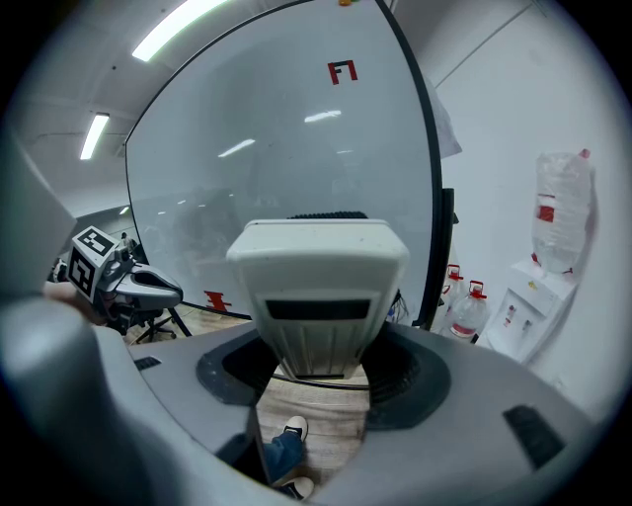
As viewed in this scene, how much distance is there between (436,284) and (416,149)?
0.932 feet

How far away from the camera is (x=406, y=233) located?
0.273 metres

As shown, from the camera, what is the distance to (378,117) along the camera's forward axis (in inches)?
8.09

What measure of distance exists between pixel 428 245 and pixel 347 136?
266mm

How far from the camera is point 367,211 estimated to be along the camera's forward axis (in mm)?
275

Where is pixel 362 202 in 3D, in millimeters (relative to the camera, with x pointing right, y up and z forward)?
(83, 89, 270)

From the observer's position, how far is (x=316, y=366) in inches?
3.10

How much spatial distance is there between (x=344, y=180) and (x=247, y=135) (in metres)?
0.232

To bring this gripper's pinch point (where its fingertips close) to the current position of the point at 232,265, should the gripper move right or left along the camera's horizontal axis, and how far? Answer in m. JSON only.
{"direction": "left", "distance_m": 0.022}

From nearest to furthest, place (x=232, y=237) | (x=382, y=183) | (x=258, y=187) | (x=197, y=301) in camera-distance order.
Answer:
(x=382, y=183)
(x=258, y=187)
(x=232, y=237)
(x=197, y=301)

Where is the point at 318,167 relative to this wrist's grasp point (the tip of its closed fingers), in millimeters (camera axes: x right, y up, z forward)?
(6, 207, 155)

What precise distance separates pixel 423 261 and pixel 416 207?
0.390 ft

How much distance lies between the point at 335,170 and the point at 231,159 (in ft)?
0.783

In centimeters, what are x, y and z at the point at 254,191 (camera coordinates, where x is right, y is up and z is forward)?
(-14.3, 12.7, 30.1)

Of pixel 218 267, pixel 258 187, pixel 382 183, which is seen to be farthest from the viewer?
pixel 218 267

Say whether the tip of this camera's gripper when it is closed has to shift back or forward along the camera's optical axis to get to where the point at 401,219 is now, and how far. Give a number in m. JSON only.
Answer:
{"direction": "forward", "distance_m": 0.159}

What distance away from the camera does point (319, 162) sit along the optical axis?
0.258m

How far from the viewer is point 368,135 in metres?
0.223

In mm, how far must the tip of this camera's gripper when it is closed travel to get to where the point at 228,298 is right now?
480

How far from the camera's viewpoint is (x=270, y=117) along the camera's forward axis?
0.777 ft

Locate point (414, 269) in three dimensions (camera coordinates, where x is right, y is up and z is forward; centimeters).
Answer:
(20.9, -4.5, 29.5)

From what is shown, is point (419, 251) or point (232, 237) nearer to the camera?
point (419, 251)

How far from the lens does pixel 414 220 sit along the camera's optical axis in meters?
0.261

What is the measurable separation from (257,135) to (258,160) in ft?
0.178

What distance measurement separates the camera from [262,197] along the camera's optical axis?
0.994ft

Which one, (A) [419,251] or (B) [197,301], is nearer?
(A) [419,251]

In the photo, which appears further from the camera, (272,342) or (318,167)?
(318,167)
